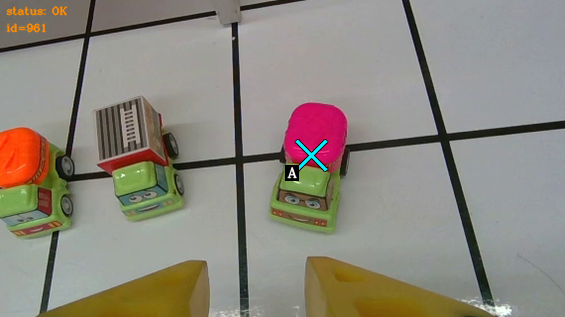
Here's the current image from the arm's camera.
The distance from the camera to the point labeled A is 16.1 cm.
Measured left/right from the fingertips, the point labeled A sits 2.4 cm right.
